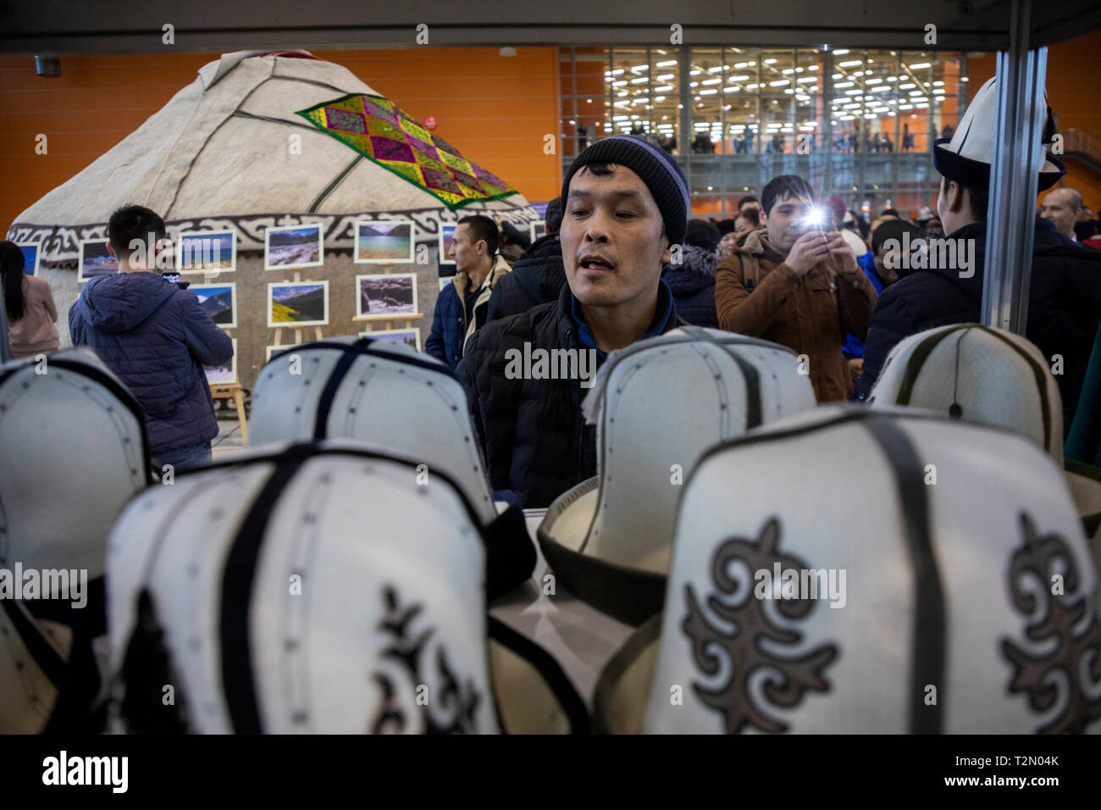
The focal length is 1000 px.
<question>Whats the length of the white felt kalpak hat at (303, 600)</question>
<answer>0.35 metres.</answer>
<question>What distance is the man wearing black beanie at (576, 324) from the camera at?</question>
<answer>1.37 metres.</answer>
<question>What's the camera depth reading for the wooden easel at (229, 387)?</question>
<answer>4.03 metres.</answer>
